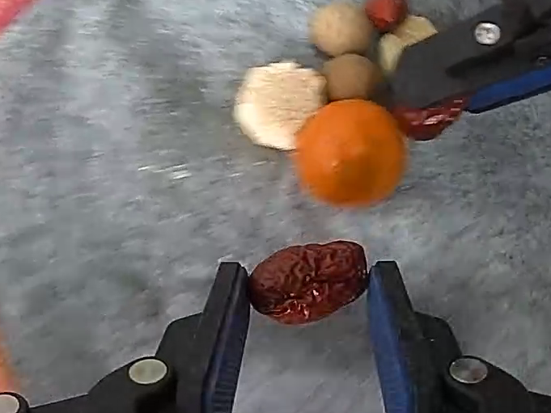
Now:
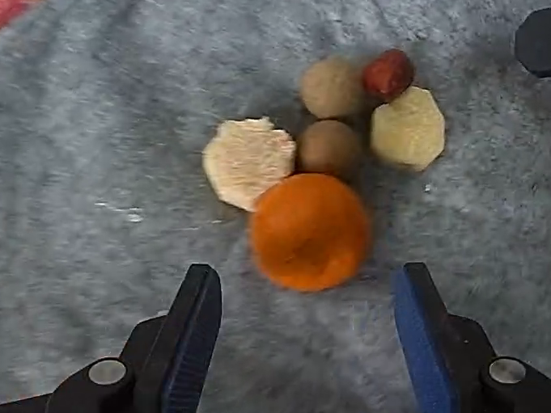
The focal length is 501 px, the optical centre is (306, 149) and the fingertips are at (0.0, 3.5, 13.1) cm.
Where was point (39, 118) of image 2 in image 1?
[65, 101]
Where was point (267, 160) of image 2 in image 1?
[300, 96]
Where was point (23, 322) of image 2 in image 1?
[85, 300]
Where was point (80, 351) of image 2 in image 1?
[150, 315]
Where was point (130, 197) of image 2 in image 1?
[171, 156]
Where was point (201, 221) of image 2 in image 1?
[244, 165]
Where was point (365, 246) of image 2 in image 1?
[403, 160]
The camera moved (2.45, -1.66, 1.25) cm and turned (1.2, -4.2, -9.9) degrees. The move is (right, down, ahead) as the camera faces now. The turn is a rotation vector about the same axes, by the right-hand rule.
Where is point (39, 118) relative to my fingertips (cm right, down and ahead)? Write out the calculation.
Same point in image 1: (65, 101)
Lens distortion: too large to triangulate
Depth by eye ≈ 16.4 cm
Right of the camera ≈ -9.7 cm
Down from the camera ≈ -1.1 cm
Offset = (right, down, depth) − fingertips = (-9.7, -1.1, 16.4) − (0.0, 3.5, 13.1) = (-9.7, -4.6, 3.3) cm
Between the fingers? no
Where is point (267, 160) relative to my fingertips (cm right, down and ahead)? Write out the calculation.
Same point in image 1: (300, 96)
Lens distortion: small
Without the rotation = (300, 96) rotated by (-1.2, 4.2, 9.9) degrees = (345, 109)
Parallax in x = 345 − 267 = 78 px
Pixels from centre = 345 − 306 = 39 px
Depth = (focal length × move right − pixels from centre × move ahead) ÷ parallax = (501 × 2.45 − 39 × 1.25) ÷ 78 = (1227.45 − 48.75) ÷ 78 = 1178.7 ÷ 78 = 15.1 cm
Right of the camera = (x − centre x) × depth ÷ focal length = (267 − 306) × 15.1 ÷ 501 = -1.2 cm
Down from the camera = (y − centre y) × depth ÷ focal length = (160 − 149) × 15.1 ÷ 501 = 0.3 cm
Offset = (right, down, depth) − fingertips = (-1.2, 0.3, 15.1) − (0.0, 3.5, 13.1) = (-1.2, -3.2, 2.0) cm
Between the fingers? no
